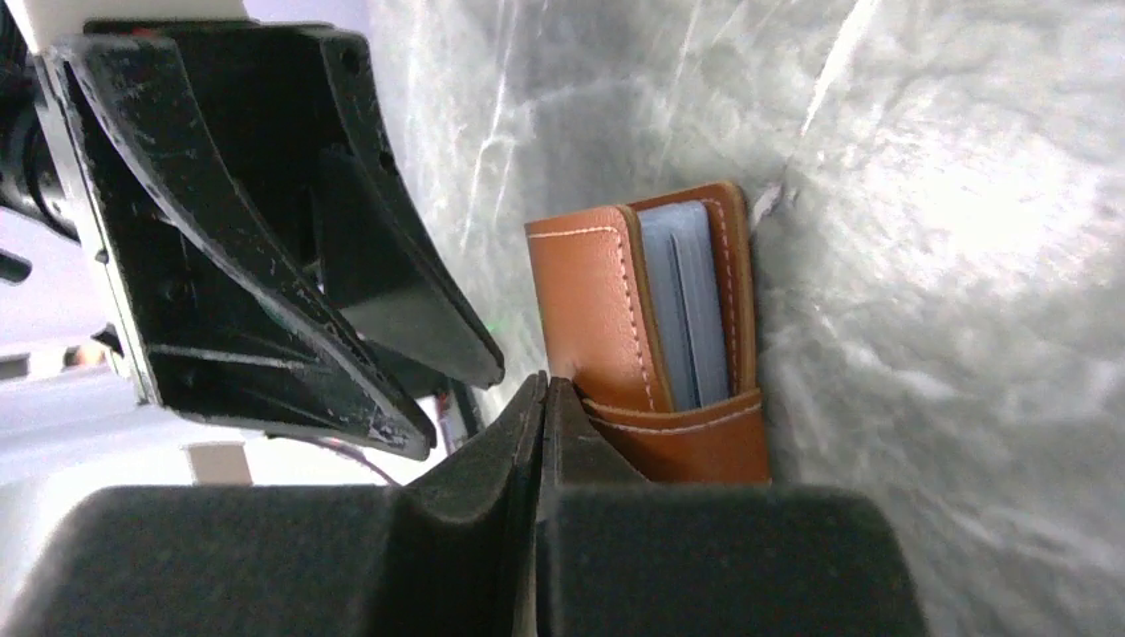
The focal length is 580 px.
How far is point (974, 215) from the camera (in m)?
0.071
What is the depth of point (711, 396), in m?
0.114
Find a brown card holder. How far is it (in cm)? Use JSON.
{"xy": [701, 445], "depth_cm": 10.9}
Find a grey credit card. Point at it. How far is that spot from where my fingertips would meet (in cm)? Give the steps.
Where the fingertips would meet: pixel (550, 388), depth ≈ 14.9 cm
Grey credit card: pixel (673, 224), depth ≈ 11.1 cm
Ahead = object depth - fingertip depth = 11.1 - 14.9 = -3.8 cm
Right of the fingertips ≈ 2.5 cm
Down from the fingertips ≈ -3.6 cm
Total distance = √(ahead² + right² + down²) = √((-3.8)² + 2.5² + (-3.6)²) = 5.8 cm
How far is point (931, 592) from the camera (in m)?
0.089
